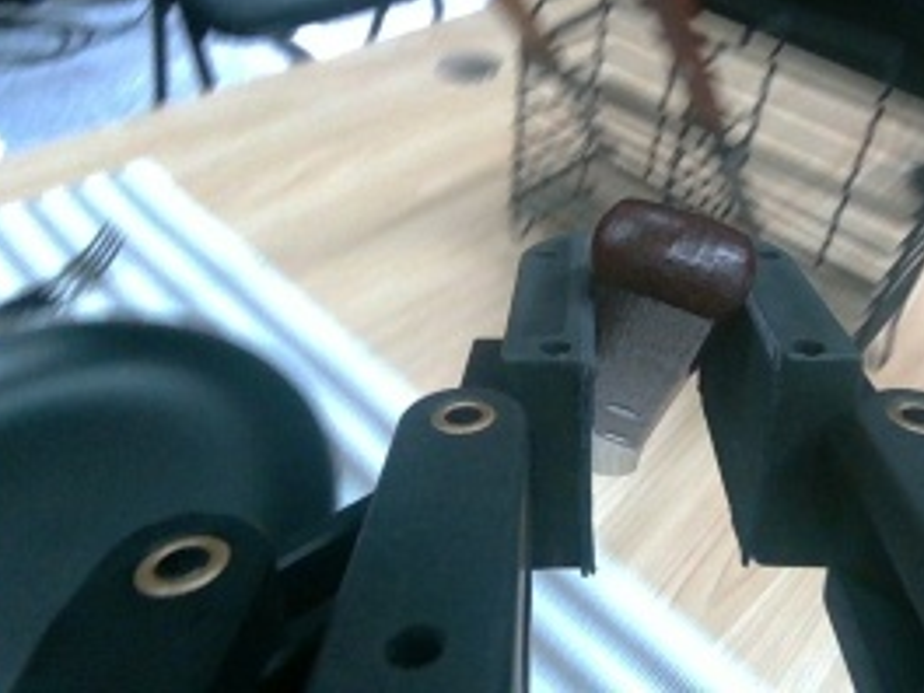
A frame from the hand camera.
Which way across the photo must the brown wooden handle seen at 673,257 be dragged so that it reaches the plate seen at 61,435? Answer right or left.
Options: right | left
left
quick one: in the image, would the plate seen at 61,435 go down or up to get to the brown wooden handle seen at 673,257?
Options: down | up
up
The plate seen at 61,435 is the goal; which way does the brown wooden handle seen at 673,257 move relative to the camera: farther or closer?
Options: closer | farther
farther
